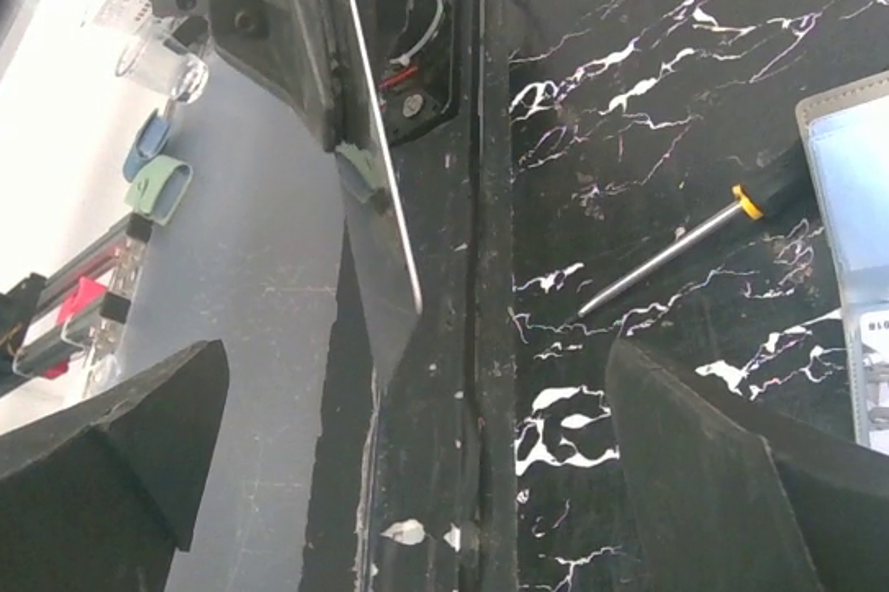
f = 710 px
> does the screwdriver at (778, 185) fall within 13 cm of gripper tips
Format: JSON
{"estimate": false}
